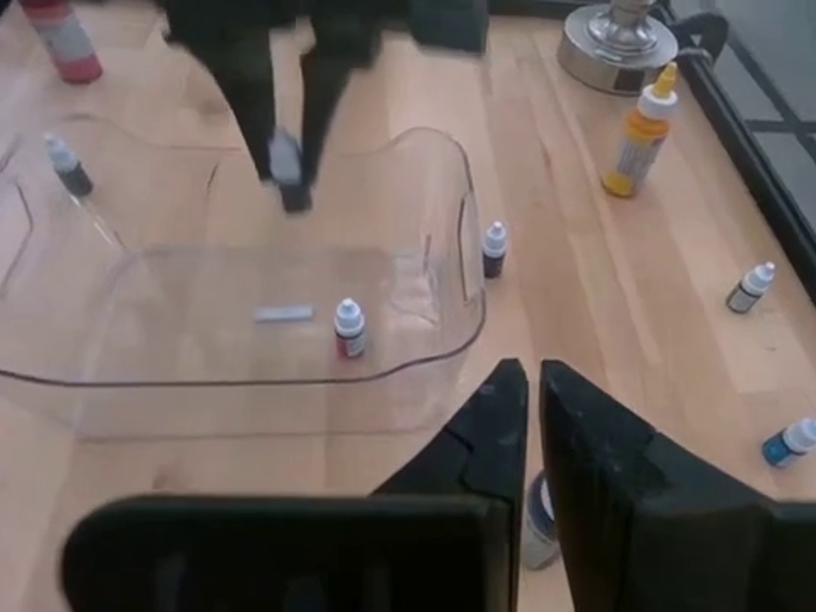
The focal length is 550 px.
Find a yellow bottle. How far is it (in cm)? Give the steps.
Location: (648, 118)
Endpoints: (620, 195), (671, 64)
Size in pixels = sqrt((671 - 620)**2 + (195 - 64)**2) = 141 px
Physical size ~ 11.1 cm
Distance from the camera = focal length * physical size / size in pixels = 550 * 11.1 / 141 = 43.3 cm
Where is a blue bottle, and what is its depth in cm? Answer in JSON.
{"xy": [796, 441], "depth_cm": 32.5}
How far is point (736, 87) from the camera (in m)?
2.416
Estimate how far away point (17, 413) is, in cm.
31.2
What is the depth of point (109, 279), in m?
0.372
